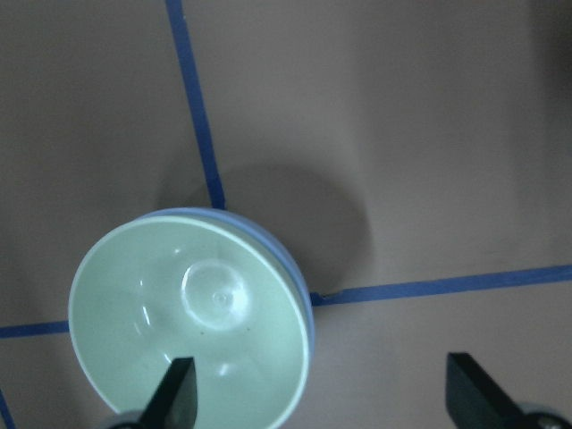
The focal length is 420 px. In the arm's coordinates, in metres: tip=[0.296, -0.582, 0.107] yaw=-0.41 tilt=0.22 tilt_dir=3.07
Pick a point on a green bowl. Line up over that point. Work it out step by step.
Green bowl: at (167, 288)
Going straight down, the gripper lands at: (342, 273)
Gap right in the image ≈ -0.112 m
Gap up in the image ≈ -0.009 m
Image right, in the arm's axes = (cos(yaw), sin(yaw)) = (cos(-0.41), sin(-0.41)) = (0.917, -0.399)
Image up, in the arm's axes = (-sin(yaw), cos(yaw)) = (0.399, 0.917)
Move = gap right × image right + gap up × image up = -0.112 × (0.917, -0.399) + (-0.009) × (0.399, 0.917) = (-0.106, 0.036) m
Target = tip + move = (0.296, -0.582) + (-0.106, 0.036) = (0.190, -0.546) m
Distance to move = √((-0.106)² + 0.036²) = 0.112 m
Lined up before moving (within 0.02 m)? 0.112 ≥ 0.02, so no
